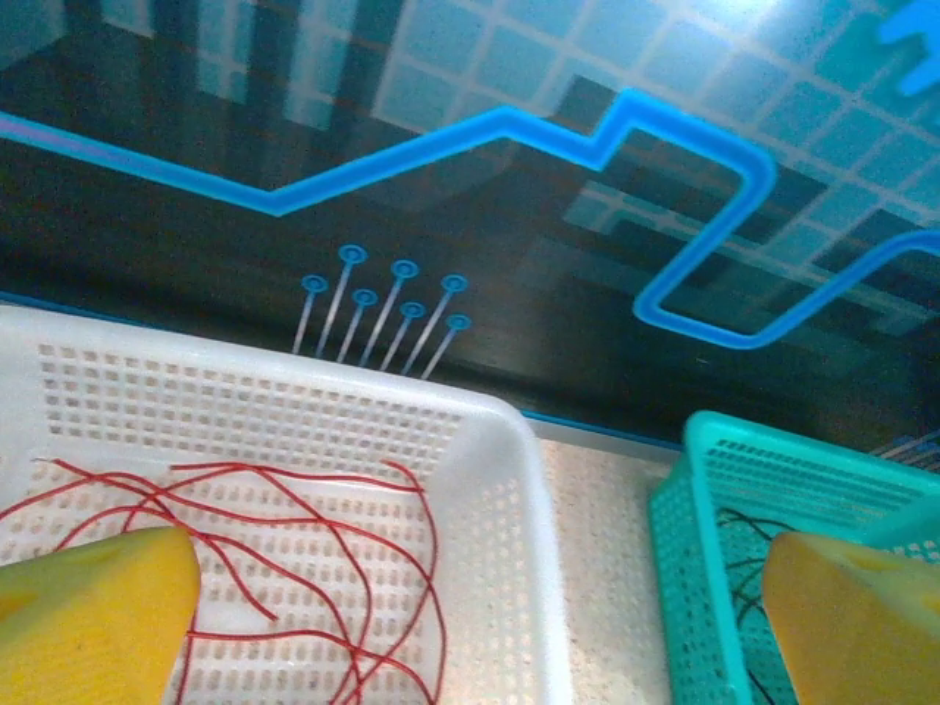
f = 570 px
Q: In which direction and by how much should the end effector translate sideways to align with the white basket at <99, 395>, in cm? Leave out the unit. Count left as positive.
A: +22.5
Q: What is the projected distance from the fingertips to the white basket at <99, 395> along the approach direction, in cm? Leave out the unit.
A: 21.6
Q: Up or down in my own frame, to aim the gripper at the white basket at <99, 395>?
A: down
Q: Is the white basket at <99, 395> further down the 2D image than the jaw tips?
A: no
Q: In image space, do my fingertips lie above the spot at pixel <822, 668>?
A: yes
